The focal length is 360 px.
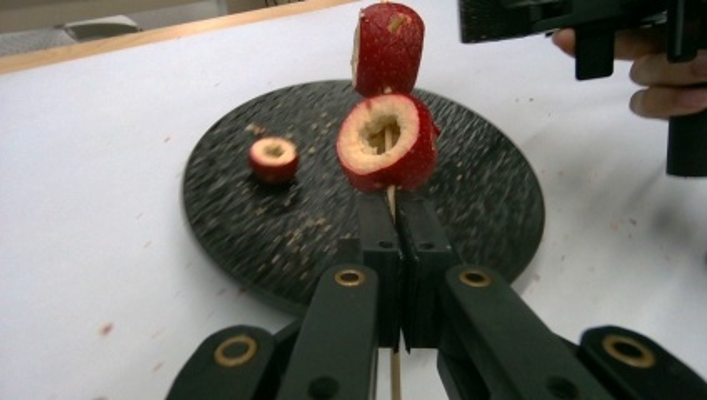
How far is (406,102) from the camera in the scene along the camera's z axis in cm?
8.8

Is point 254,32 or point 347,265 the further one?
point 254,32

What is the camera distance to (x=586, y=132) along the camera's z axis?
302 mm

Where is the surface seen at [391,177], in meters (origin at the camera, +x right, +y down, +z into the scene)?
(0.009, -0.006, 0.090)

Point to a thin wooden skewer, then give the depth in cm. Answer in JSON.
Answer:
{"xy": [391, 200], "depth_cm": 9.6}

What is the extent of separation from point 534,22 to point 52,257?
10.99 inches

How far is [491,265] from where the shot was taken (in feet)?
0.574

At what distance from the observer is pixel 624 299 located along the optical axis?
0.616 ft

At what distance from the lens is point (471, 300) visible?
6.3 cm

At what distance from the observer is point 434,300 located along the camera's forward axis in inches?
2.94

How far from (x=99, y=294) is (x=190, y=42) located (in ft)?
0.992

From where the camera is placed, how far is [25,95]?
292 millimetres

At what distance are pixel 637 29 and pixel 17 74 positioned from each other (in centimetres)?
46.1

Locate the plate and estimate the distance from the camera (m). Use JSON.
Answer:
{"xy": [249, 232], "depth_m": 0.184}

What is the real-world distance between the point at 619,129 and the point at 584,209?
12.5cm

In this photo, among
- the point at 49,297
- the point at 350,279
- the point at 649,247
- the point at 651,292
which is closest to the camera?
the point at 350,279

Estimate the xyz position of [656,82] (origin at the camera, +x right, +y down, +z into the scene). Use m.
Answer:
(0.146, -0.057, 0.174)

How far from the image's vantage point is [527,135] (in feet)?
0.963

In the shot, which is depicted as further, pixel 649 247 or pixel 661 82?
pixel 649 247
